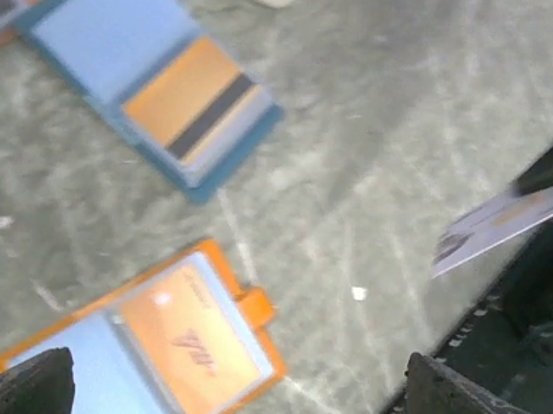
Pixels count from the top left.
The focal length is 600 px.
Input: Tell me the distance from the camera to the tan credit card located at 192,346. Report lengths in millimetres. Format: JSON
Output: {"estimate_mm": 371}
Input: the tan credit card located at 192,346, width
Report lengths in millimetres. Format: JSON
Output: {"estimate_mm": 53}
Input: What would the tan credit card located at 192,346 measure tip to tip, in millimetres? Format: JSON
Output: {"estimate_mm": 90}
